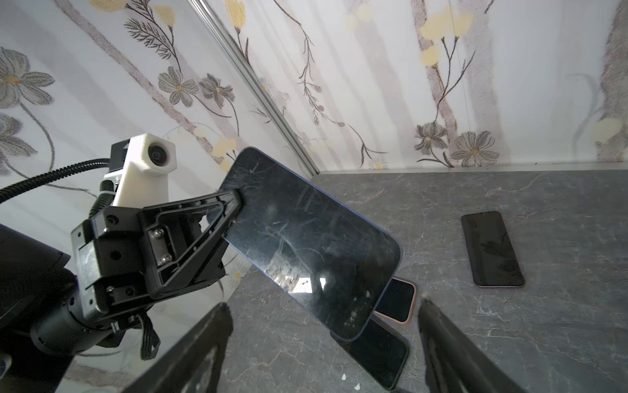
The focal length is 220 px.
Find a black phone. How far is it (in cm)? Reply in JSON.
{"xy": [378, 349], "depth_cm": 39.7}
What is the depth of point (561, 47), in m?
0.367
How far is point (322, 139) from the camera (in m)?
0.833
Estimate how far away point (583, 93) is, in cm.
38.9
